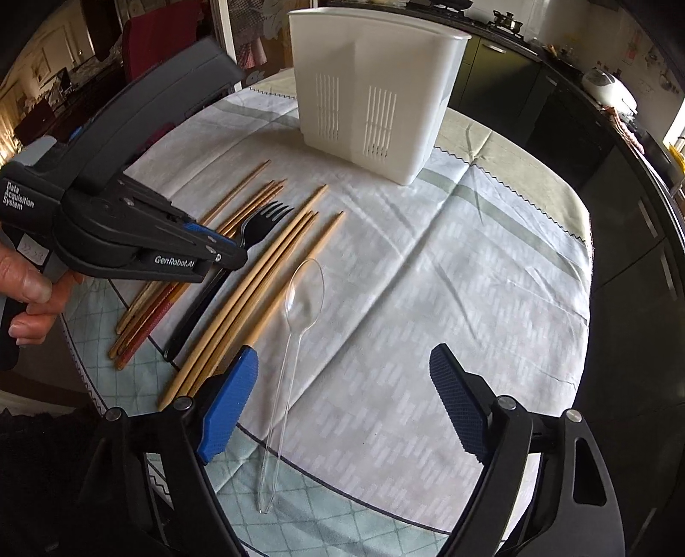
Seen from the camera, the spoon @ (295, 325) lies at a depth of 18.4 cm.
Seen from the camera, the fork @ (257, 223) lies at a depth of 21.7 cm.
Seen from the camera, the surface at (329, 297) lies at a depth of 19.4 cm.
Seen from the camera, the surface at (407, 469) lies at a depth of 14.2 cm.
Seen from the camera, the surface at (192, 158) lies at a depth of 26.5 cm.
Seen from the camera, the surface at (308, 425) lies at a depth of 15.5 cm.
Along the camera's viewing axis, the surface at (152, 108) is 6.5 cm out.
